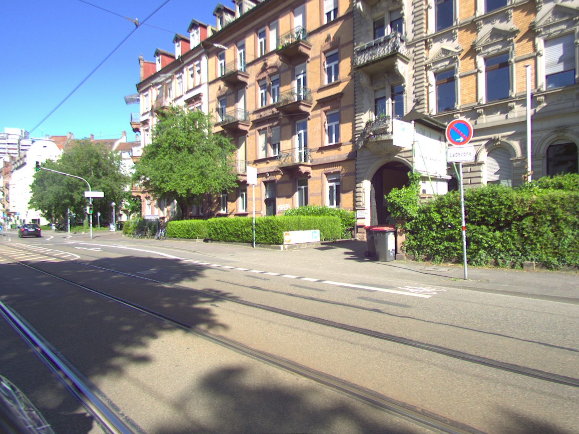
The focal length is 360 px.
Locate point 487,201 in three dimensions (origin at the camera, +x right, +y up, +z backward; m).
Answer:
(5.32, 0.40, -9.55)

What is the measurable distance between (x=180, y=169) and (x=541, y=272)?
20196 millimetres

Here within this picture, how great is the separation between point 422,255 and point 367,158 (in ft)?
30.6

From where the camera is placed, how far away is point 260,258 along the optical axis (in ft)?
49.5

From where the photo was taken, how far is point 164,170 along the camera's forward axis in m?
23.2

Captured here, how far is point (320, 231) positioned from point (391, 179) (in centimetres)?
708

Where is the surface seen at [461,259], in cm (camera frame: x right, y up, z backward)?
(490, -116, -1012)

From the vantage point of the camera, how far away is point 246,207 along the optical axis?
2797 cm

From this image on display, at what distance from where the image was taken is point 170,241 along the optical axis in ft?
82.9

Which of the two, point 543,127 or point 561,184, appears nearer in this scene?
point 561,184

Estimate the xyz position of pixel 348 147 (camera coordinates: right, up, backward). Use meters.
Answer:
(3.33, 3.83, -20.32)

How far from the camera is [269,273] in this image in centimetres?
1076

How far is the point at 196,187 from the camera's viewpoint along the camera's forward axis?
22.6 meters

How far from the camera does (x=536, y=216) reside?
896 cm

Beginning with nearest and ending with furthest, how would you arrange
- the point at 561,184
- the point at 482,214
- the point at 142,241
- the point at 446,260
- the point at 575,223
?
the point at 575,223
the point at 482,214
the point at 446,260
the point at 561,184
the point at 142,241

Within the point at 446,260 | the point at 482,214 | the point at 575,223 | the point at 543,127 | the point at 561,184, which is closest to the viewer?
the point at 575,223

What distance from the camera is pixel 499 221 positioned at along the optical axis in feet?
31.2

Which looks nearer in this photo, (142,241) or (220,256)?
(220,256)

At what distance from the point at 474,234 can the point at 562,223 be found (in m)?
2.00

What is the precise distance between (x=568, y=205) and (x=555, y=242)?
906 mm

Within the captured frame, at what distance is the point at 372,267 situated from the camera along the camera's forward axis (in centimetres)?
1118

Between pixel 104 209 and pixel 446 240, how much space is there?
65.6 m

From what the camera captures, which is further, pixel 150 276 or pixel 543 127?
pixel 543 127
